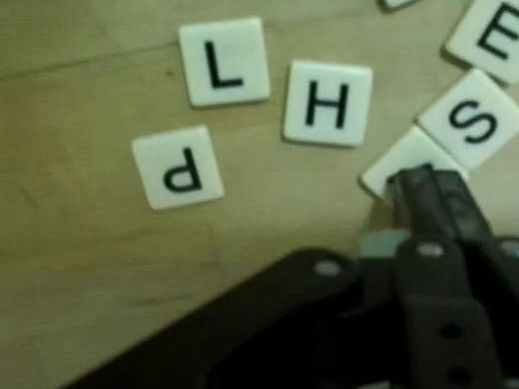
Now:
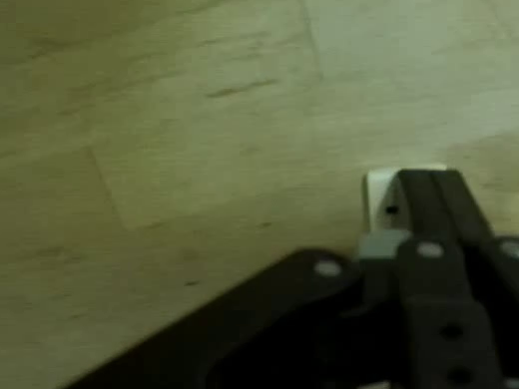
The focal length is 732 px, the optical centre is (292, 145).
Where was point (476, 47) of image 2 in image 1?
hidden
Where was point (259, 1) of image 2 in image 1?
[177, 236]
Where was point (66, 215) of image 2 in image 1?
[7, 387]
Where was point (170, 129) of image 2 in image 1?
[98, 327]
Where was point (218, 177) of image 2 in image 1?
hidden
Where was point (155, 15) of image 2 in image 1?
[89, 240]
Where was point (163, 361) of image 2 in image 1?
on the gripper
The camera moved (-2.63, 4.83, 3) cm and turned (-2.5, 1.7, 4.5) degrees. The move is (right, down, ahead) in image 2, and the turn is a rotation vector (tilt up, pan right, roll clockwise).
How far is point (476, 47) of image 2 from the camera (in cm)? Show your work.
Same point in image 1: hidden, so can't triangulate
Depth by eye ~ 16.1 cm
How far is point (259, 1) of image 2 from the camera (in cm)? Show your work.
Same point in image 1: (177, 236)
Lens distortion: small
With the camera's turn undone = (177, 236) rotated by (2.5, -1.7, -4.5) degrees = (162, 214)
Parallax in y = 214 - 1 = 213 px
Pixels from centre = 214 - 145 = 69 px
Depth = (focal length * move down - pixels from centre * move ahead) / parallax = (732 * 4.83 - 69 * 3) / 213 = (3535.56 - 207) / 213 = 3328.56 / 213 = 15.6 cm
